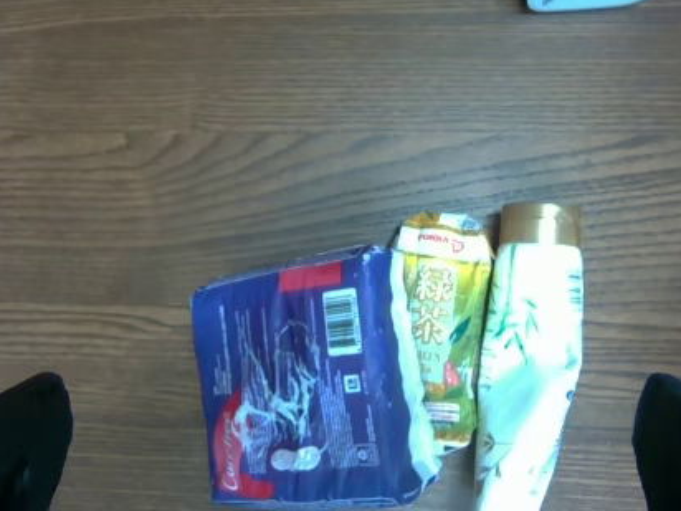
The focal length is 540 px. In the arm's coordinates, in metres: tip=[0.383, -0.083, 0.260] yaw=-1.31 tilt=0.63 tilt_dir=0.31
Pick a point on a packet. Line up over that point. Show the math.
Packet: at (313, 392)
Going straight down, the gripper lands at: (351, 343)
Error right in the picture ~ -0.019 m
Error up in the picture ~ -0.025 m
Picture right, in the arm's axes = (cos(yaw), sin(yaw)) = (cos(-1.31), sin(-1.31)) = (0.258, -0.966)
Picture up, in the arm's axes = (-sin(yaw), cos(yaw)) = (0.966, 0.258)
Move = error right * picture right + error up * picture up = -0.019 * (0.258, -0.966) + (-0.025) * (0.966, 0.258) = (-0.029, 0.012) m
New position = tip + move = (0.383, -0.083) + (-0.029, 0.012) = (0.354, -0.071) m
Length of the move = sqrt((-0.029)**2 + 0.012**2) = 0.031 m
Lined up before the move (within 0.02 m)? 0.031 >= 0.02, so no
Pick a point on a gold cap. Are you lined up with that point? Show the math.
Gold cap: at (536, 222)
Going straight down, the gripper lands at: (351, 343)
Error right in the picture ~ 0.110 m
Error up in the picture ~ 0.069 m
Picture right, in the arm's axes = (cos(yaw), sin(yaw)) = (cos(-1.31), sin(-1.31)) = (0.258, -0.966)
Picture up, in the arm's axes = (-sin(yaw), cos(yaw)) = (0.966, 0.258)
Move = error right * picture right + error up * picture up = 0.110 * (0.258, -0.966) + 0.069 * (0.966, 0.258) = (0.095, -0.088) m
New position = tip + move = (0.383, -0.083) + (0.095, -0.088) = (0.478, -0.171) m
Length of the move = sqrt(0.095**2 + (-0.088)**2) = 0.129 m
Lined up (within 0.02 m)? 0.129 >= 0.02, so no
